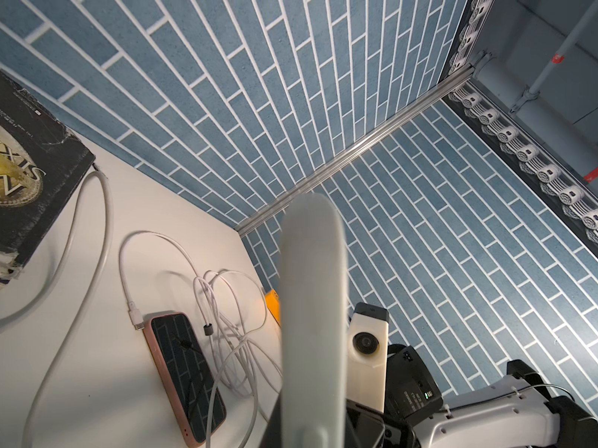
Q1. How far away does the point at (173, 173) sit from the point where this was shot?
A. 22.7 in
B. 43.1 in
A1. A

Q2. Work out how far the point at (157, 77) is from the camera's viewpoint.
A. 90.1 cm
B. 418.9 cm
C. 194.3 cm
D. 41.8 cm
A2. D

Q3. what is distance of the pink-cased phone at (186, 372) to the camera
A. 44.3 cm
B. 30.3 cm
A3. B

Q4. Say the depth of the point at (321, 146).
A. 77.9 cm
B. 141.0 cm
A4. A

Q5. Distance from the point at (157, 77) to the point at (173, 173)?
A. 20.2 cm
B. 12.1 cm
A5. A

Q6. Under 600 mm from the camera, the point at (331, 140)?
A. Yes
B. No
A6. B

